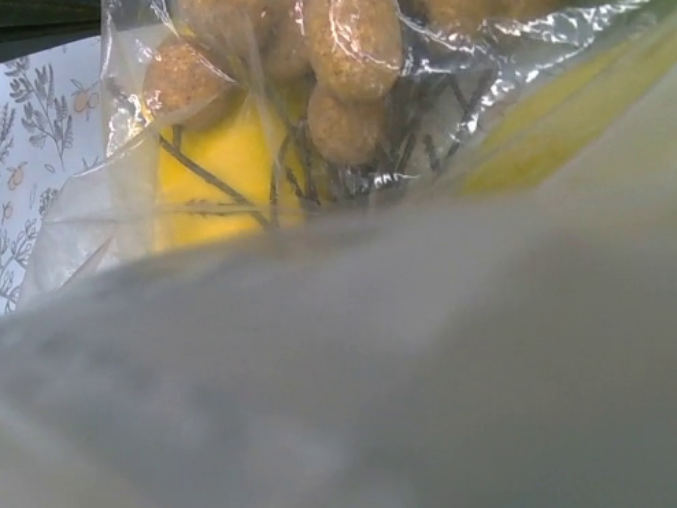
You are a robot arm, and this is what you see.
[INFO] range to point (156, 65) (centimetres): 14.4
[INFO] point (182, 44) distance from point (43, 141) (centimetres): 18.5
[INFO] measured distance point (40, 212) to point (96, 6) (centimetres): 16.9
[INFO] point (144, 92) range from camera (centimetres): 14.7
[INFO] point (96, 6) z distance from camera (centimetres): 14.0
[INFO] lens-to-point (43, 141) distance (centimetres): 28.5
[INFO] point (182, 44) z distance from camera (centimetres): 14.3
[INFO] foreground pick, point (80, 33) vs point (40, 212): point (80, 33)
